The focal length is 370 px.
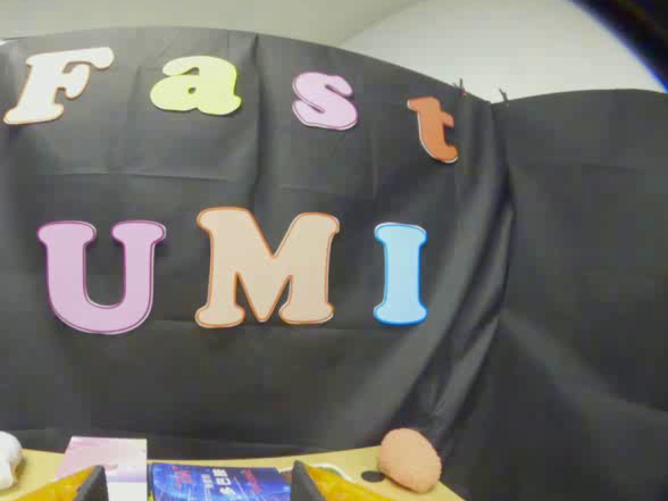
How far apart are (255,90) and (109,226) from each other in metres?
0.58

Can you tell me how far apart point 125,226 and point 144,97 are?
420 mm

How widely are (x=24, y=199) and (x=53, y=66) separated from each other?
1.630ft

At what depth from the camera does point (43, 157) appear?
71.0 cm

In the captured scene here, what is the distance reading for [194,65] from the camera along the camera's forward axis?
884mm

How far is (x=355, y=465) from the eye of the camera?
751mm

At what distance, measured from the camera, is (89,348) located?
70.8 cm

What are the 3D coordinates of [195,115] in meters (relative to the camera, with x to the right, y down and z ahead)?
(-0.320, -0.421, 0.875)

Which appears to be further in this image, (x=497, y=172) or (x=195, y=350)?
(x=497, y=172)

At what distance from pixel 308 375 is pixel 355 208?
1.722ft

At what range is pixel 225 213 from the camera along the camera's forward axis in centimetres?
87.7

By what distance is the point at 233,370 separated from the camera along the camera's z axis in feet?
2.77

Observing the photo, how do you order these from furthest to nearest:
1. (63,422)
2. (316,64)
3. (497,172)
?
(497,172)
(316,64)
(63,422)

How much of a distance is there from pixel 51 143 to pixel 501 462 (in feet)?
5.68

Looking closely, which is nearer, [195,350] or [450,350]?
[195,350]

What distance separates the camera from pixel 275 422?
875 mm

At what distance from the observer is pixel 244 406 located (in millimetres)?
846

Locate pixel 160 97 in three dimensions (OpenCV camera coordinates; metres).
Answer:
(-0.401, -0.490, 0.838)

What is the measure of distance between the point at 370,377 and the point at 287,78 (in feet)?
3.29

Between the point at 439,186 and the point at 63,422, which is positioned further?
the point at 439,186

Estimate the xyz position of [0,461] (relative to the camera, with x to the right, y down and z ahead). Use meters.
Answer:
(-0.554, 0.405, 0.342)

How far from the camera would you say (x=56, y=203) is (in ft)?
2.35

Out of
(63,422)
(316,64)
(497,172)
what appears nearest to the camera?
(63,422)
